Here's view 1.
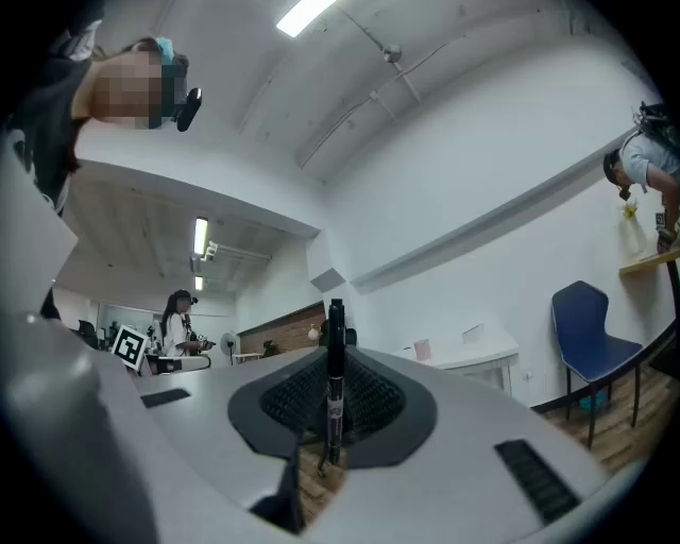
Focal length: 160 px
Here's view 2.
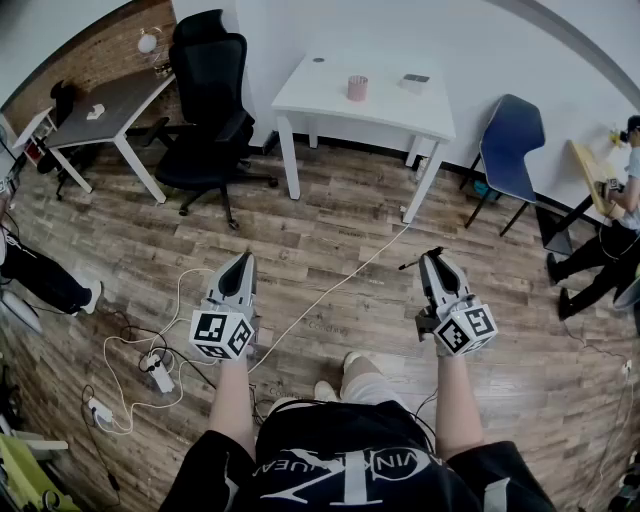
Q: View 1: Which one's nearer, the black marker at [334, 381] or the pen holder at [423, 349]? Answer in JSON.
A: {"estimate": "black marker"}
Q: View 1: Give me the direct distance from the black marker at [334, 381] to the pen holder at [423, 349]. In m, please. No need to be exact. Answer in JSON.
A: {"estimate_m": 0.9}
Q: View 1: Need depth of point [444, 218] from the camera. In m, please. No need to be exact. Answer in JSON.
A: {"estimate_m": 1.1}
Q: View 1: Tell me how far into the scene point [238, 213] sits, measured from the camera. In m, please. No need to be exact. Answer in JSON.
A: {"estimate_m": 1.4}
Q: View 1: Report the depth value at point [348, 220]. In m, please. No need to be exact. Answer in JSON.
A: {"estimate_m": 1.8}
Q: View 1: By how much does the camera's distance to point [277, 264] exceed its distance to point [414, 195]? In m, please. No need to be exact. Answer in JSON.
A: {"estimate_m": 1.9}
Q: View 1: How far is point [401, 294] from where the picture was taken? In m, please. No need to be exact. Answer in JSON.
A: {"estimate_m": 1.4}
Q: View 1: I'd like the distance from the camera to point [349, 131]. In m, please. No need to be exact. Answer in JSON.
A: {"estimate_m": 1.6}
